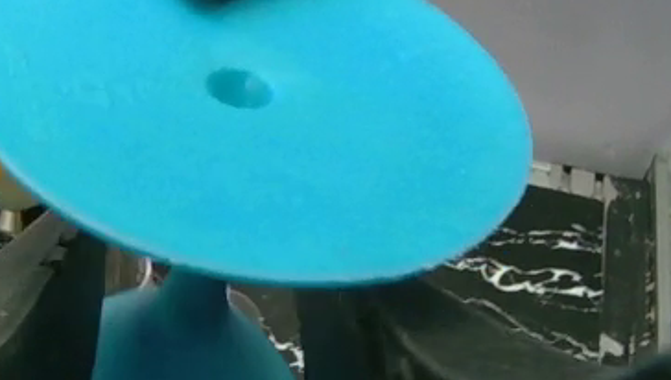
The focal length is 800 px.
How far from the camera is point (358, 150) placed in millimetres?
99

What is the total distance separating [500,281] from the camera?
0.694 meters

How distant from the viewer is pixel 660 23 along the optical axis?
2.335 ft

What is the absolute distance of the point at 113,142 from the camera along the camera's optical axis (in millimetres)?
88

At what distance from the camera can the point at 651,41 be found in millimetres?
725

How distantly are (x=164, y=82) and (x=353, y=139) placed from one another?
25 millimetres

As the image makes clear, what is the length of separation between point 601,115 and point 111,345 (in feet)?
2.371

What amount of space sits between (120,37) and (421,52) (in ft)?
0.141

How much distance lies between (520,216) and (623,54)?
0.169m

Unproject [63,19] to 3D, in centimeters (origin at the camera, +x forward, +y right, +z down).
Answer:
(10.0, -3.6, -2.3)

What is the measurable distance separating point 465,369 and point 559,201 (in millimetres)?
721

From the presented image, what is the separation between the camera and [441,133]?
0.104m

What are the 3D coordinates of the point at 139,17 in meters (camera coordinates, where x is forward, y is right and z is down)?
(0.107, -0.027, -0.024)

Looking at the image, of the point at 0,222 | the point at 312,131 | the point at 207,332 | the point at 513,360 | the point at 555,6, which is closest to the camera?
the point at 513,360

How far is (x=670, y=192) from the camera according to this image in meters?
0.780

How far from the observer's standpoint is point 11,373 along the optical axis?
0.073 meters

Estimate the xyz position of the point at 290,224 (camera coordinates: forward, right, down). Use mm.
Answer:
(88, -5, 4)

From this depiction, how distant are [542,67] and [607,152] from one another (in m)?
0.115

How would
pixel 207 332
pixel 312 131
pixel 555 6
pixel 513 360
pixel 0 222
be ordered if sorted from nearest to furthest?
pixel 513 360 < pixel 312 131 < pixel 207 332 < pixel 0 222 < pixel 555 6

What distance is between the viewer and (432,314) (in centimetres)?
9.1

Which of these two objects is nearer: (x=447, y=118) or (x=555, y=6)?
(x=447, y=118)

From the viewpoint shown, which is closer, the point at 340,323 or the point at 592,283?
the point at 340,323
